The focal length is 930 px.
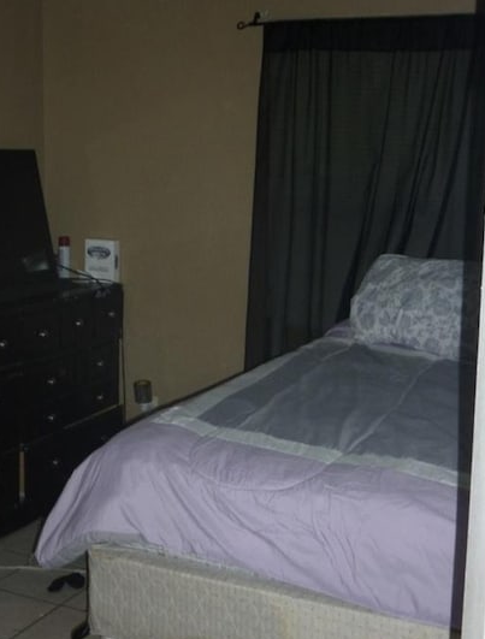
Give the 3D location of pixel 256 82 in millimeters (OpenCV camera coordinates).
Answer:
(64, -1059, 4163)

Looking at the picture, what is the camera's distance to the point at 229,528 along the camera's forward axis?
2233 millimetres

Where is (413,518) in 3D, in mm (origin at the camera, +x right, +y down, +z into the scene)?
(378, 440, 2060)

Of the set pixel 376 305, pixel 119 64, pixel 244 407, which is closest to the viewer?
pixel 244 407

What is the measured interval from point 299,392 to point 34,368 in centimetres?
135

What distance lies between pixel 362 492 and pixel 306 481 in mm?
142

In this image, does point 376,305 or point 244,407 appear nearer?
point 244,407

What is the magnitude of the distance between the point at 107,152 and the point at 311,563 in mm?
2837

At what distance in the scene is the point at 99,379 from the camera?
420cm

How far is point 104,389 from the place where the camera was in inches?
168

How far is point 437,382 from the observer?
3026mm

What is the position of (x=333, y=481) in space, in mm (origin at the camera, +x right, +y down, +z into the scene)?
(214, 382, 2180)

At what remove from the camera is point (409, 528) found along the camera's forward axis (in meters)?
2.05

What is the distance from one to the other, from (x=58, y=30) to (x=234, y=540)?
3116mm

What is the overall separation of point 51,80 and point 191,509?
9.60 ft

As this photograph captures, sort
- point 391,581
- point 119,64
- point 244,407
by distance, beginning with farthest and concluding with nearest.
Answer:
point 119,64, point 244,407, point 391,581

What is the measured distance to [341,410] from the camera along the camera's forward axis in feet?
8.78

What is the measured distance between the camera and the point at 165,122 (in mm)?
4364

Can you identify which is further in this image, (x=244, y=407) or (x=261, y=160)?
(x=261, y=160)

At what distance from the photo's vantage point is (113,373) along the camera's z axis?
4324 mm

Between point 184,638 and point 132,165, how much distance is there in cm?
266

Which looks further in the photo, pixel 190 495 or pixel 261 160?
pixel 261 160

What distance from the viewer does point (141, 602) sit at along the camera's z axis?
2.36 meters
